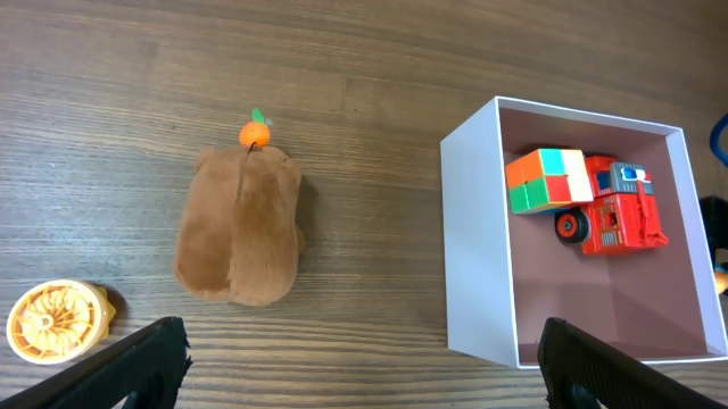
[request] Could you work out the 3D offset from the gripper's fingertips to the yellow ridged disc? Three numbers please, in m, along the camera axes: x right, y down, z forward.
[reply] (-0.194, 0.038, 0.130)
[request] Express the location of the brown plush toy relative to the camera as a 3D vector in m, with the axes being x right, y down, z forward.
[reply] (-0.071, 0.013, 0.207)
